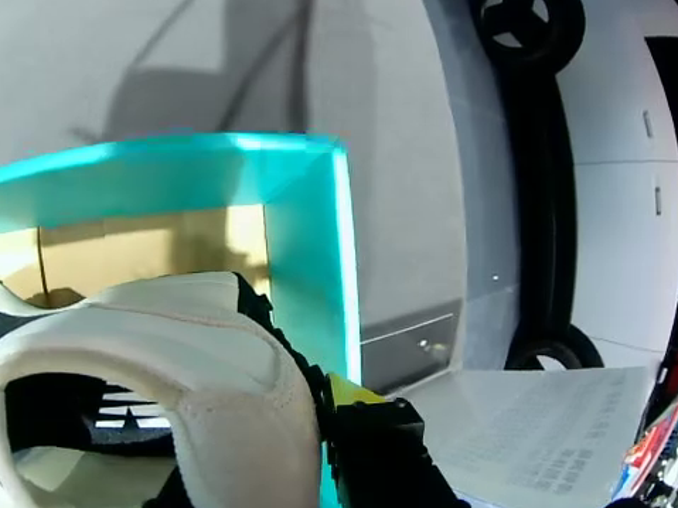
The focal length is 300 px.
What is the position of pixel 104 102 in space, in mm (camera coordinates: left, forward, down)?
(209, 183, -142)

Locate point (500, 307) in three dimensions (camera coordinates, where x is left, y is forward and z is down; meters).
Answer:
(-1.078, 1.767, 0.345)

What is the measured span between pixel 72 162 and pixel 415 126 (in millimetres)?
361

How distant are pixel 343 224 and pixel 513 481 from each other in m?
0.18

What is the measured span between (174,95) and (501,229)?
191.0cm

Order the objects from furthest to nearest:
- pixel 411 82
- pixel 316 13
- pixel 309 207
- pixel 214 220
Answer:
1. pixel 411 82
2. pixel 316 13
3. pixel 214 220
4. pixel 309 207

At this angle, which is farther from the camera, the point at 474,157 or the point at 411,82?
the point at 474,157

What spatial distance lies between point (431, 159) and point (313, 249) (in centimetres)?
26.3

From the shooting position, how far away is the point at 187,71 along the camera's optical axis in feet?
0.72

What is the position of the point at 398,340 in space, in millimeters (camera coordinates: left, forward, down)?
(-74, 352, 105)

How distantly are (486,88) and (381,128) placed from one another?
6.182 ft

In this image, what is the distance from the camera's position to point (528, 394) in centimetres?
23.1

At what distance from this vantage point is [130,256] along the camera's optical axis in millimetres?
205

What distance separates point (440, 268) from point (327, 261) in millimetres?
263

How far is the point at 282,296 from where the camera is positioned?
0.773 ft

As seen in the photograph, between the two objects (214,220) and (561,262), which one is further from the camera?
(561,262)

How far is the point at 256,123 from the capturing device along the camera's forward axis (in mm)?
257

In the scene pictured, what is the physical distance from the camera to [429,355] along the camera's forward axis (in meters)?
0.38

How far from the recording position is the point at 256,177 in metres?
0.17

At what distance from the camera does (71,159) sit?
0.272 ft

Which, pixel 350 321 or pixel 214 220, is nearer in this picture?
pixel 350 321

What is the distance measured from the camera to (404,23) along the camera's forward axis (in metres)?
0.34

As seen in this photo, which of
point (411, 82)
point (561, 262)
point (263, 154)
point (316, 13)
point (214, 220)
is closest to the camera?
point (263, 154)
